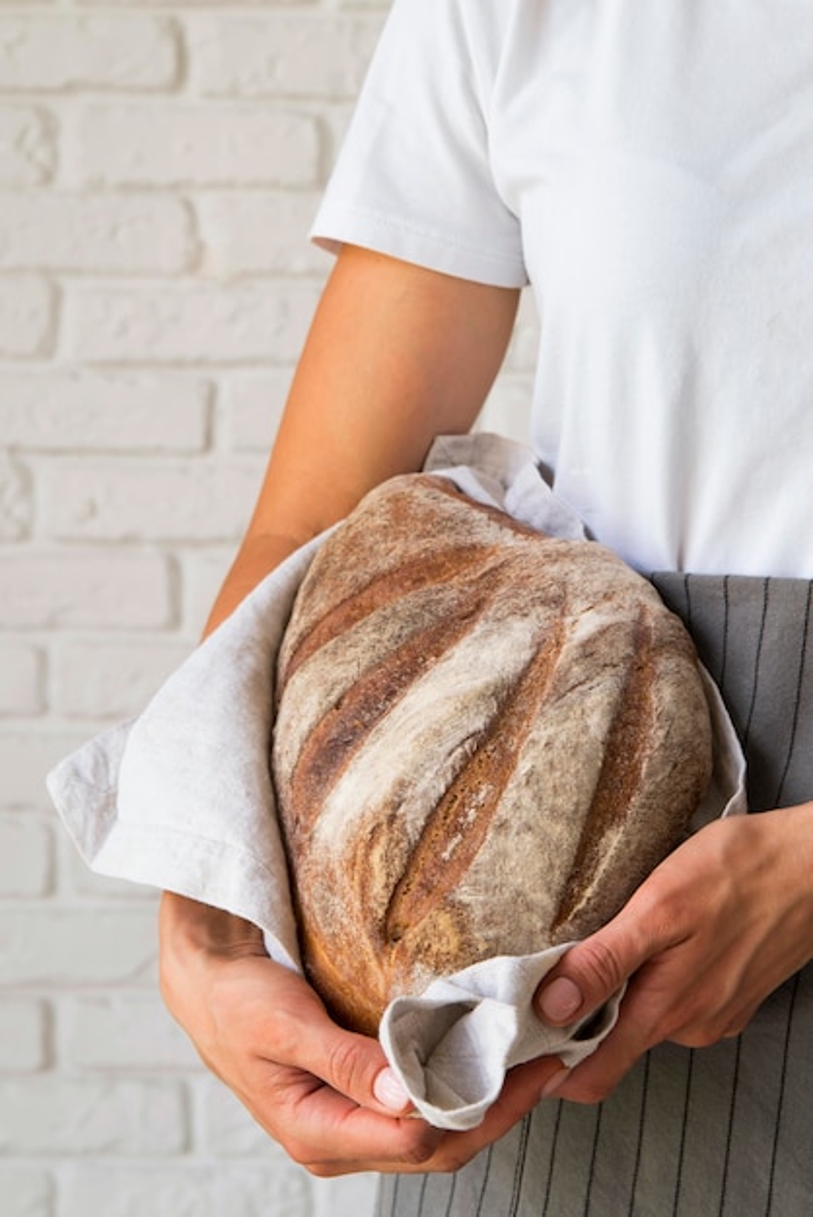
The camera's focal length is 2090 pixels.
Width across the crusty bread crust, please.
Approximately 207 millimeters.
